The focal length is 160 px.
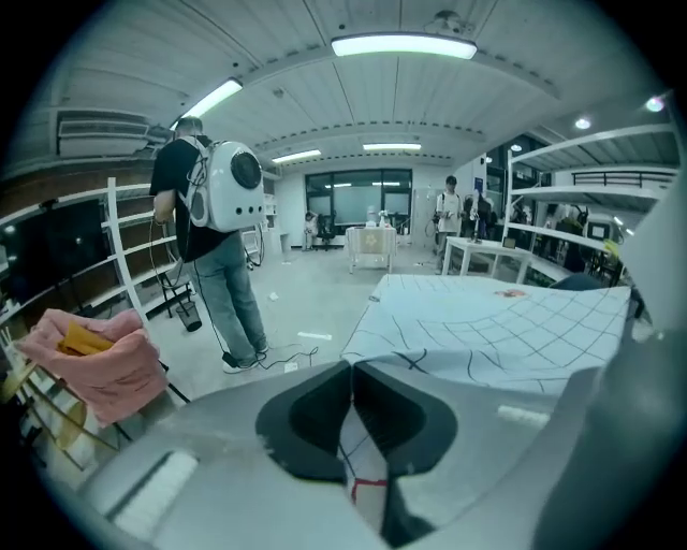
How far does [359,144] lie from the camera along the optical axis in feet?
10.851

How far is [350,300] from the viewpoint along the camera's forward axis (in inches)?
76.70

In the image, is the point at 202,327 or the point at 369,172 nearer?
the point at 202,327

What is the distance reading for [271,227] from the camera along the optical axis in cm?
480.4

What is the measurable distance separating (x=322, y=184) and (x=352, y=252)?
3.368 metres

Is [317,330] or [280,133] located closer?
[317,330]

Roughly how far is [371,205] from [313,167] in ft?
7.183

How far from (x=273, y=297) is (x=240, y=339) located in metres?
1.107

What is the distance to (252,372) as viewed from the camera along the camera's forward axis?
0.974 meters

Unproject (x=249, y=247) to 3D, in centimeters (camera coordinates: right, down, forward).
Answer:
(-216.0, -65.5, 315.1)

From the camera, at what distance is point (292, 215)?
16.403 ft

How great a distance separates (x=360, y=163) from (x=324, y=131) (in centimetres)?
191.7

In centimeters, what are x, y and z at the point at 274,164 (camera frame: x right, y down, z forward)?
(-226.1, -341.3, 403.9)

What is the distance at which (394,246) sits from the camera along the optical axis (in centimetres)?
252.7

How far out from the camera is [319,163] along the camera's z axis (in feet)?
14.203

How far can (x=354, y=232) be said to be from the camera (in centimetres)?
253.5

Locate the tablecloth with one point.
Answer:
(490, 322)

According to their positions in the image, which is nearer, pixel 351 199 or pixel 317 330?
pixel 317 330
